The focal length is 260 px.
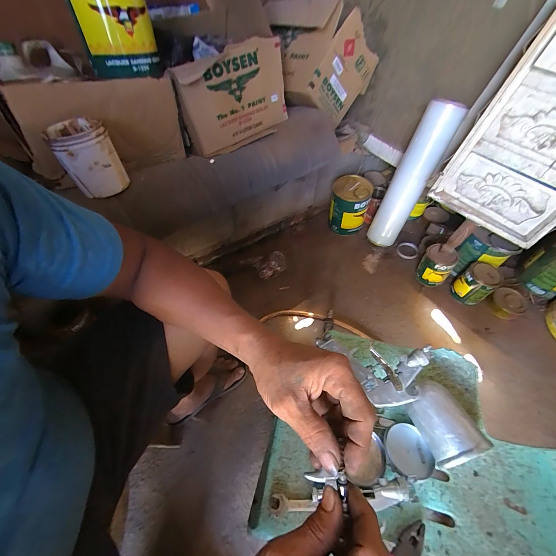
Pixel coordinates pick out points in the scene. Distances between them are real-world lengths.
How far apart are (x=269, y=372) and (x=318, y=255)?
2.928 feet

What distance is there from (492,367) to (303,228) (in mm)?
850

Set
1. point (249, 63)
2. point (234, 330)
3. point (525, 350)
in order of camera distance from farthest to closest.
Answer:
point (525, 350) → point (249, 63) → point (234, 330)

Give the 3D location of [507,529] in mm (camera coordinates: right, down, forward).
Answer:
(305, 334, 345)

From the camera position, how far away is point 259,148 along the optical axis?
2.443 feet

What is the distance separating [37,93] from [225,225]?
0.577 metres

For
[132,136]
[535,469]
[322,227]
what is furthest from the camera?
[322,227]

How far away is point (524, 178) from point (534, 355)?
570 millimetres

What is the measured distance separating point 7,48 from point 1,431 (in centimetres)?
84.4

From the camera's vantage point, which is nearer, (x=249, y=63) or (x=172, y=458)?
(x=172, y=458)

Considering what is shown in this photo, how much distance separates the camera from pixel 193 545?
576 mm

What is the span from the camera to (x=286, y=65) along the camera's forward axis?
924mm

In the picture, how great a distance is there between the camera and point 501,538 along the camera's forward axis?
1.116 feet

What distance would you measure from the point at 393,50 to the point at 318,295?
894 millimetres

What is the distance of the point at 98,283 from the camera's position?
0.289m

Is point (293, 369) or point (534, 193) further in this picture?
point (534, 193)

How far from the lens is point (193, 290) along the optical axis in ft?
1.083

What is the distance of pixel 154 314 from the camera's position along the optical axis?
0.367 m

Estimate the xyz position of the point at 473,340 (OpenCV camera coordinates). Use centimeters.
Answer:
(65.9, 21.0, 87.2)

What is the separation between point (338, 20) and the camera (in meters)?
0.803

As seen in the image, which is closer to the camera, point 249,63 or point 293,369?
point 293,369

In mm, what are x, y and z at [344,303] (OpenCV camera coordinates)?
(249, 94, 969)

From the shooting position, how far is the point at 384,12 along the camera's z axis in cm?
82.8
